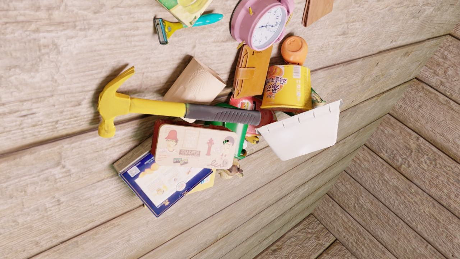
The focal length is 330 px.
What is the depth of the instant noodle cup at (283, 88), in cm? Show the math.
Edge pixels: (264, 89), (311, 89)
True span parallel to the image plane ≈ 12.3 cm
Span in the image = 311 - 264 = 47 px
Distance from the camera = focal length * true span / span in the image = 330 * 12.3 / 47 = 86.4 cm
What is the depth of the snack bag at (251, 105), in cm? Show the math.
Edge pixels: (232, 95), (253, 136)
True span parallel to the image plane ≈ 12.7 cm
Span in the image = sqrt((253 - 232)^2 + (136 - 95)^2) = 46 px
Distance from the camera = focal length * true span / span in the image = 330 * 12.7 / 46 = 91.1 cm
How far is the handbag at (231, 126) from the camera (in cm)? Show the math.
Edge pixels: (208, 121), (242, 158)
True span parallel to the image plane ≈ 12.4 cm
Span in the image = sqrt((242 - 208)^2 + (158 - 121)^2) = 50 px
Distance from the camera = focal length * true span / span in the image = 330 * 12.4 / 50 = 81.8 cm
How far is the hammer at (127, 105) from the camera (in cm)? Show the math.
Edge pixels: (98, 125), (259, 112)
True span parallel to the image plane ≈ 29.7 cm
Span in the image = sqrt((259 - 98)^2 + (125 - 112)^2) = 162 px
Distance from the camera = focal length * true span / span in the image = 330 * 29.7 / 162 = 60.5 cm
